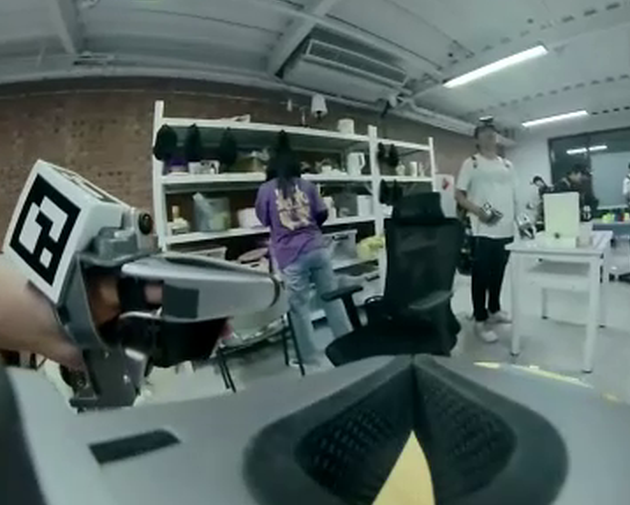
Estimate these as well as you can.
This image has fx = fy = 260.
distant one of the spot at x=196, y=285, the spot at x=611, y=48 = The spot at x=611, y=48.
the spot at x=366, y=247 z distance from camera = 270 centimeters.
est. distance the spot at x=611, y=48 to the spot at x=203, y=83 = 481 centimeters.
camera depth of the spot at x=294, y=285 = 190 centimeters.
